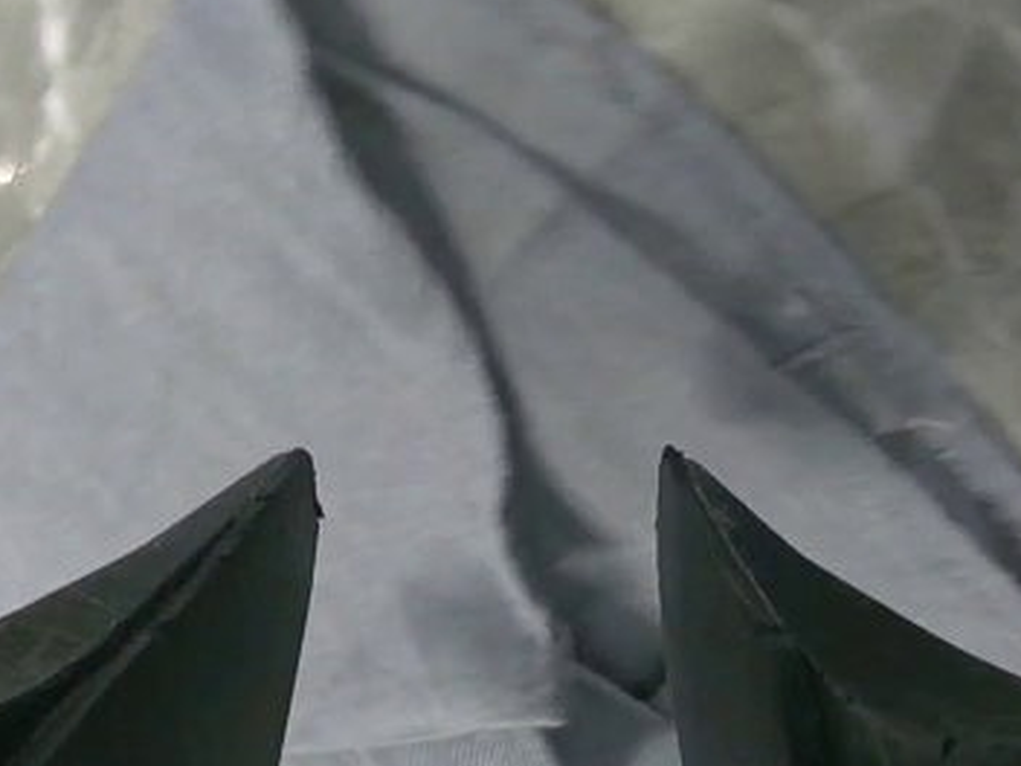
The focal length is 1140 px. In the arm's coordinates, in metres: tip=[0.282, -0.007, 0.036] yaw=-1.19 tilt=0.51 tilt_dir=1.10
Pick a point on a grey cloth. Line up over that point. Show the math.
Grey cloth: at (398, 219)
Where the gripper would land: (548, 386)
Gap right in the image ≈ -0.024 m
Gap up in the image ≈ 0.024 m
Image right, in the arm's axes = (cos(yaw), sin(yaw)) = (cos(-1.19), sin(-1.19)) = (0.372, -0.928)
Image up, in the arm's axes = (-sin(yaw), cos(yaw)) = (0.928, 0.372)
Move = gap right × image right + gap up × image up = -0.024 × (0.372, -0.928) + 0.024 × (0.928, 0.372) = (0.013, 0.031) m
Goal = tip + move = (0.282, -0.007) + (0.013, 0.031) = (0.295, 0.024) m
Length of the move = √(0.013² + 0.031²) = 0.034 m
Lined up to begin with (within 0.02 m)? 0.034 ≥ 0.02, so no
